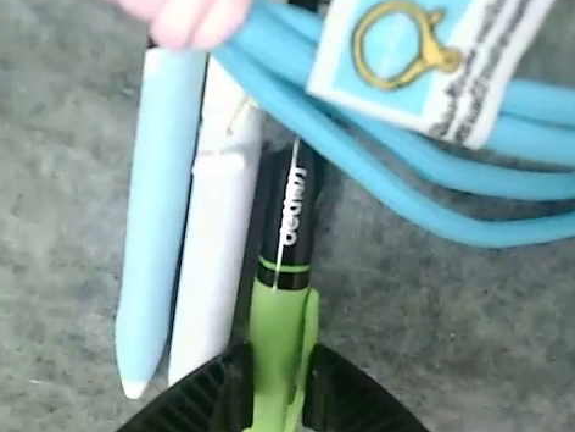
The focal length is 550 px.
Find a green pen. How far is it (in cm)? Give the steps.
Location: (280, 291)
Edges: (252, 290), (317, 294)
Apparent size = √((317 − 252)² + (294 − 290)²) = 65 px
Physical size ≈ 1.4 cm
Distance from the camera = focal length × physical size / apparent size = 550 × 1.4 / 65 = 11.8 cm
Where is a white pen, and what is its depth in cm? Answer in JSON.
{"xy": [218, 217], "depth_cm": 10.8}
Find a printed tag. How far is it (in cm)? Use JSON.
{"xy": [430, 39], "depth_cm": 8.6}
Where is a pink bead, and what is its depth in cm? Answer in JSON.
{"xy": [186, 6], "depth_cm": 8.5}
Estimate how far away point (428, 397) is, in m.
0.133
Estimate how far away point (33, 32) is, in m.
0.103
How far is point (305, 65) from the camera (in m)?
0.088
